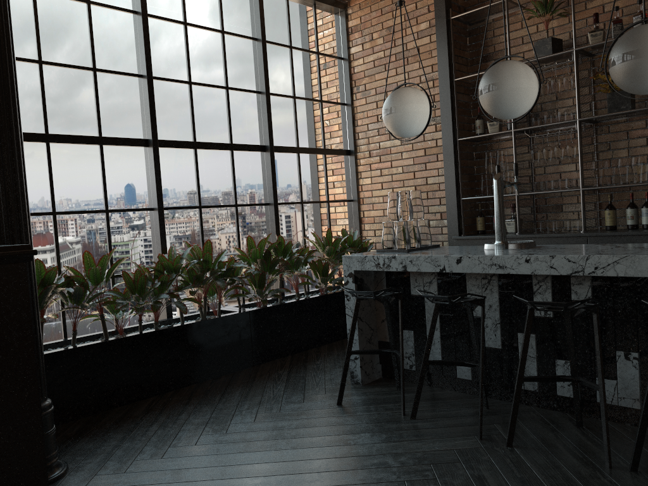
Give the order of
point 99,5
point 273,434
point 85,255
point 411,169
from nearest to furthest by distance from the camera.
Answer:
point 273,434, point 85,255, point 99,5, point 411,169

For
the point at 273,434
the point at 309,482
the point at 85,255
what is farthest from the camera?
the point at 85,255

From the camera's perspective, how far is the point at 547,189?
16.1 ft

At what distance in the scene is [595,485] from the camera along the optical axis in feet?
7.57

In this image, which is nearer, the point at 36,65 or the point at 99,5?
the point at 36,65

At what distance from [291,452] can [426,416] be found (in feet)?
2.76

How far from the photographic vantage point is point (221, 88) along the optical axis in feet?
16.7

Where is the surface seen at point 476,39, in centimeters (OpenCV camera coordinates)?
(151, -202, 558)

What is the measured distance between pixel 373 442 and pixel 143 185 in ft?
9.17

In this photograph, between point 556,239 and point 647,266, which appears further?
point 556,239

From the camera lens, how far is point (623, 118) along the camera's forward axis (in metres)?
4.70

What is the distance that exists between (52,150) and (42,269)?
1.01 metres

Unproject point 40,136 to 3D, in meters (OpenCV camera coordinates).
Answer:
(-2.00, -0.75, 3.96)

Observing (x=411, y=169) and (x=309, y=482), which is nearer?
(x=309, y=482)

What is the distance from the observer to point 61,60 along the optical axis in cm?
409

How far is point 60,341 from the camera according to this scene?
3796 mm

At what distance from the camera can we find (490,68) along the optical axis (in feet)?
10.8

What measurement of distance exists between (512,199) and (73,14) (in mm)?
4112

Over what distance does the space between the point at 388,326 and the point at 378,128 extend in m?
2.99

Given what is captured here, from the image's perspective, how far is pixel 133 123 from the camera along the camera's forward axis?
4.47 m

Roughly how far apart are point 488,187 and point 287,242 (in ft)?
6.54

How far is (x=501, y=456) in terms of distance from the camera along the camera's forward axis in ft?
8.62

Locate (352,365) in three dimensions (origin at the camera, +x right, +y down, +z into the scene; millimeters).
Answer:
(200, 851, 3901)
